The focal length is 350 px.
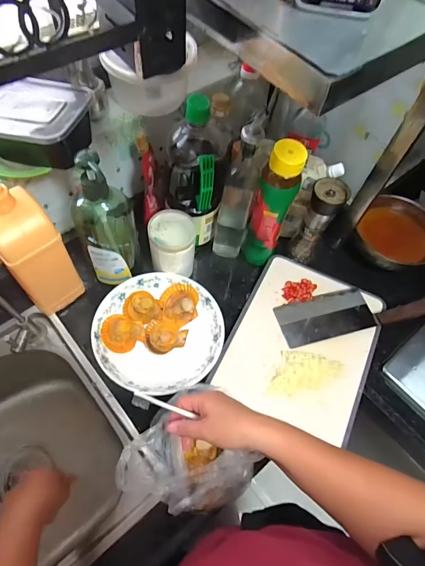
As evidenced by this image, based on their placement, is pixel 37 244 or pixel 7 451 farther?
pixel 7 451

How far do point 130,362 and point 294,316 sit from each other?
1.004 feet

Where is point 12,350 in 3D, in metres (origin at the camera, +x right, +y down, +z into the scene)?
(-0.338, 0.116, 0.557)

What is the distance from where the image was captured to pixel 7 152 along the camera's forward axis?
1.693 feet

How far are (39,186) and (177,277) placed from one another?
27.6cm

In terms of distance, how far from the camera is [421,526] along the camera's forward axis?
0.32 m

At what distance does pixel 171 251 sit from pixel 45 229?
20.3cm

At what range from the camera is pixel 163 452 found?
19.95 inches

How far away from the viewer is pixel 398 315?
64.7 centimetres

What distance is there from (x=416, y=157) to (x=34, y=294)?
854 mm

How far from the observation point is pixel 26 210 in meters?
0.48

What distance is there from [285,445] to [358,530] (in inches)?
3.94

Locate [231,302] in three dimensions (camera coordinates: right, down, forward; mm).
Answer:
(34, 41, 668)

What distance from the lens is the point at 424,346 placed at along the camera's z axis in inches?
24.54

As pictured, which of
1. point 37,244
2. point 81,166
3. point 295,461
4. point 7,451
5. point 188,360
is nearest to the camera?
point 295,461

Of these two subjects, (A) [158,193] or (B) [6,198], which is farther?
(A) [158,193]

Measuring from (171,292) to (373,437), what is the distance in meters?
0.51

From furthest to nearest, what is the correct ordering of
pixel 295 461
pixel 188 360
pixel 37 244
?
pixel 188 360 > pixel 37 244 > pixel 295 461

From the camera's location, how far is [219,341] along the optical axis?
1.937 ft

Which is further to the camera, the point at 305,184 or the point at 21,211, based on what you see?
the point at 305,184

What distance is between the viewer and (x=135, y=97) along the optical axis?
2.075ft

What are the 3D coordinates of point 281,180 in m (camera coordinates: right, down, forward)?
(0.110, -0.163, 0.578)

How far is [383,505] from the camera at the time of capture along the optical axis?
1.079ft
